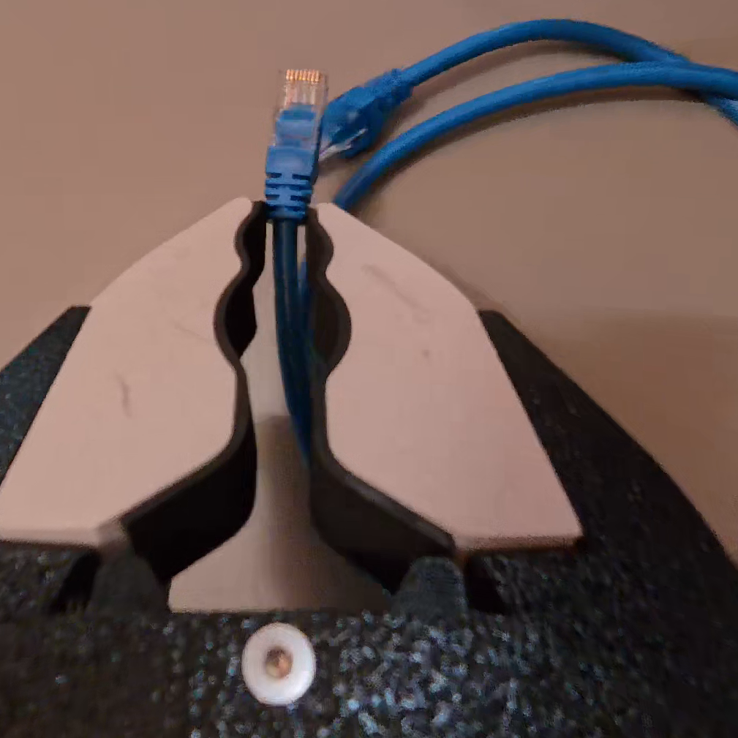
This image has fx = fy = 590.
Measured from the camera, the closer of the point at x=483, y=678 and the point at x=449, y=461 is the point at x=483, y=678.
Comparing the point at x=500, y=371 with the point at x=25, y=150, the object at greater depth is the point at x=25, y=150.
From the point at x=25, y=150 to the point at x=74, y=497 it is seventeen centimetres.
Between the point at x=74, y=497 and the point at x=311, y=306, the greater distance from the camera belongs to the point at x=311, y=306.
The point at x=502, y=527 lies at a distance from the point at x=449, y=461 of about one centimetre.
From the look of it, the point at x=502, y=527 is seven centimetres from the camera.
